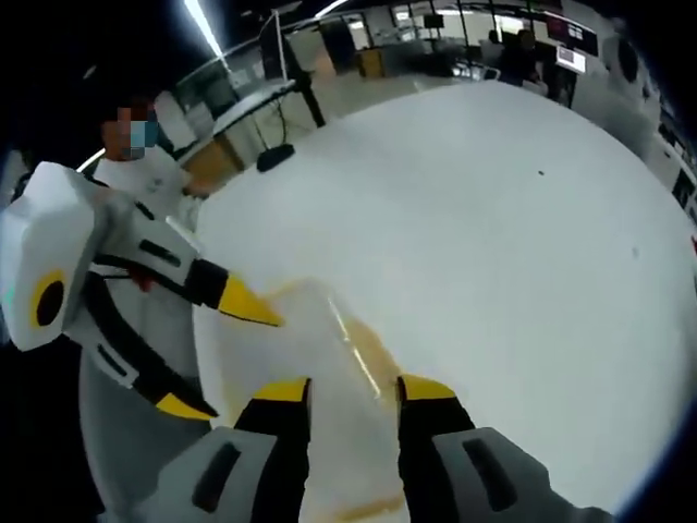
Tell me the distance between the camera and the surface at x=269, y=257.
0.304 meters
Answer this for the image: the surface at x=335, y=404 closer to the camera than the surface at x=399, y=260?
yes
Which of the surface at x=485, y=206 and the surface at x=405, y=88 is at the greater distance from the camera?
the surface at x=405, y=88
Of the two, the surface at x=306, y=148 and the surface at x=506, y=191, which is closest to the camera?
the surface at x=506, y=191
